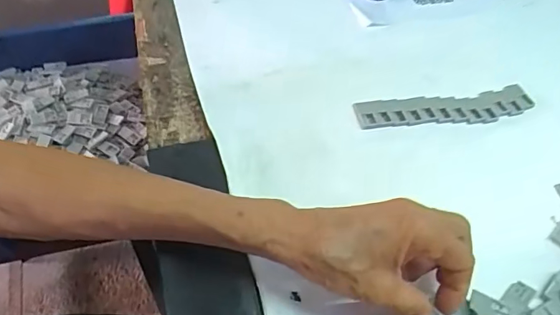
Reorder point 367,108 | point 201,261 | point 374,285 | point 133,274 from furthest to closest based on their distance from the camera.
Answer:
point 133,274 → point 367,108 → point 201,261 → point 374,285

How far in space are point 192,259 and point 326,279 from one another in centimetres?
9.6

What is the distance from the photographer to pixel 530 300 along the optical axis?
31.7 cm

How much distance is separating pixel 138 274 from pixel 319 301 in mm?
792

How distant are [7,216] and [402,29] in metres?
0.393

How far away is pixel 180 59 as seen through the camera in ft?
1.442

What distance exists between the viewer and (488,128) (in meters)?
0.414

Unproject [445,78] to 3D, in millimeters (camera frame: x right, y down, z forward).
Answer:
(161, -77, 475)

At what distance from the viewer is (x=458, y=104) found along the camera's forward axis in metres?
0.420

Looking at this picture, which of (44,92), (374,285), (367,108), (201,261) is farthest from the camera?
(44,92)

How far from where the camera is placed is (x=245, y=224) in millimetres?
261

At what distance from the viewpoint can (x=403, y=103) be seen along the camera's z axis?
16.32 inches

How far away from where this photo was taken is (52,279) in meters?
0.999

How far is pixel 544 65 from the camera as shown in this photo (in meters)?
0.524

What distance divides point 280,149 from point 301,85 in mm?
62

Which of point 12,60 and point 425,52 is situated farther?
point 12,60

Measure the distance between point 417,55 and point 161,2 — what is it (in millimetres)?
278

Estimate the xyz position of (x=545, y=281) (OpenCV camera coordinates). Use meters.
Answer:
(0.180, 0.084, 0.328)

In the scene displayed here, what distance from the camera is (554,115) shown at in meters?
0.431

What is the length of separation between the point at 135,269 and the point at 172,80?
701mm

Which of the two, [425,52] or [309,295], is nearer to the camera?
[309,295]

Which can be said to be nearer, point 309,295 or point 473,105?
point 309,295

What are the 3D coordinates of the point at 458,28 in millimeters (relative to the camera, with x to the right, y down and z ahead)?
(186, -134, 509)
